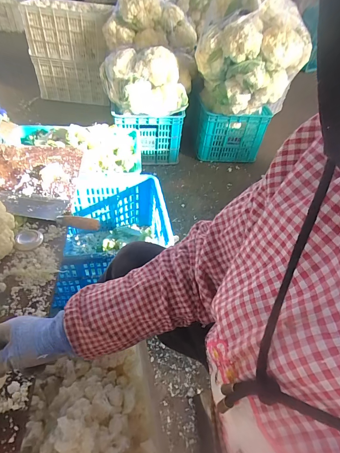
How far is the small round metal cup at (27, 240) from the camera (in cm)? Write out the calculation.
Edges: (14, 240), (43, 240)
Physical size ≈ 6.3 cm
Size in the image = 43 - 14 = 29 px
Focal length ≈ 270 px
Distance from the camera = focal length · physical size / size in the image = 270 · 6.3 / 29 = 58.7 cm
